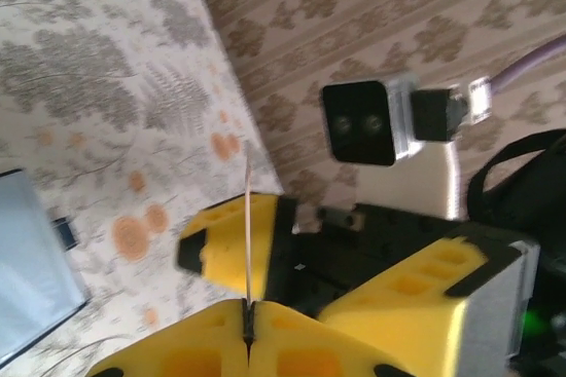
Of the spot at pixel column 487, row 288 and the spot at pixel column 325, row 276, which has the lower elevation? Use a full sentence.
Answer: Of the spot at pixel column 487, row 288 and the spot at pixel column 325, row 276, the spot at pixel column 325, row 276 is lower.
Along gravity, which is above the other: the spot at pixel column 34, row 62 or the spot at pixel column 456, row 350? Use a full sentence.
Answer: The one that's higher is the spot at pixel column 456, row 350.
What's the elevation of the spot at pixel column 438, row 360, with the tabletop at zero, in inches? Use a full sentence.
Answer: Measured up from the tabletop, the spot at pixel column 438, row 360 is at 8.9 inches.
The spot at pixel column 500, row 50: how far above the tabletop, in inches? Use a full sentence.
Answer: Measured up from the tabletop, the spot at pixel column 500, row 50 is at 13.8 inches.
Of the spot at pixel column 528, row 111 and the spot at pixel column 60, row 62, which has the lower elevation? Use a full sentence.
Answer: The one that's lower is the spot at pixel column 60, row 62.
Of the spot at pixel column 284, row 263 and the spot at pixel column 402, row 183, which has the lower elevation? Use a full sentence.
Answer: Of the spot at pixel column 284, row 263 and the spot at pixel column 402, row 183, the spot at pixel column 284, row 263 is lower.
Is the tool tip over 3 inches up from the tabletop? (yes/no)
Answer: yes
